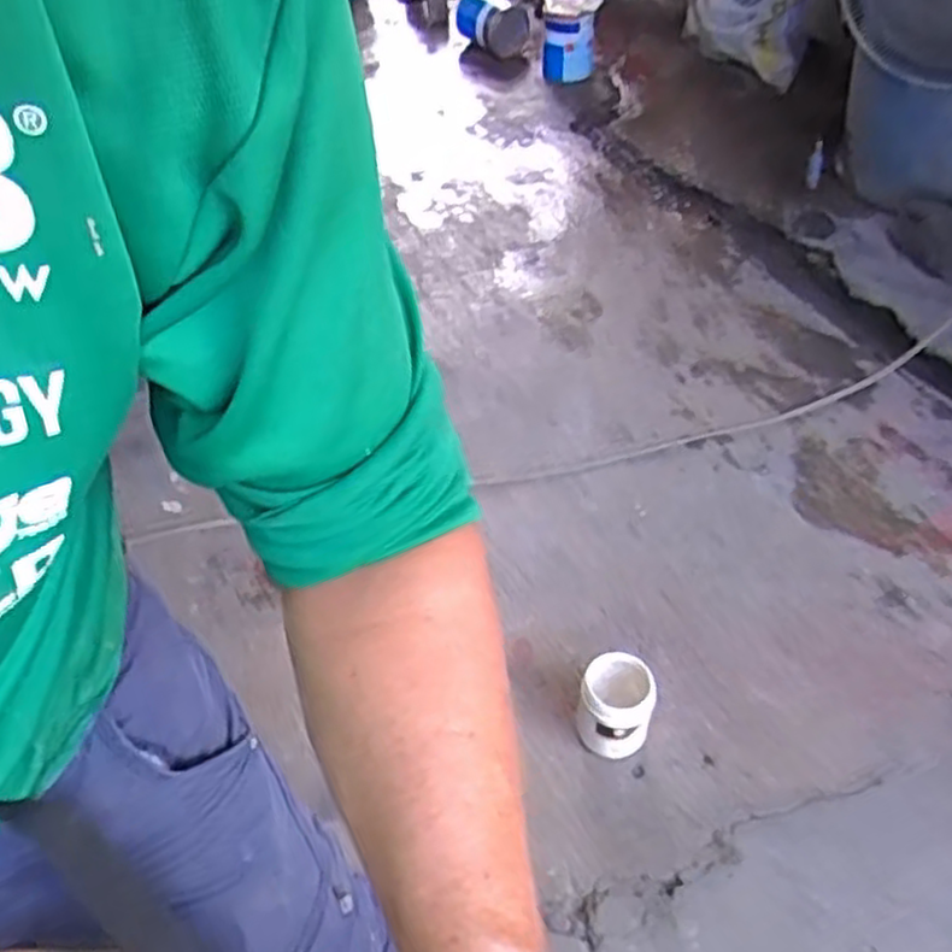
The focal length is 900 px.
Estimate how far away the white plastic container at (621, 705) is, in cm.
129.1
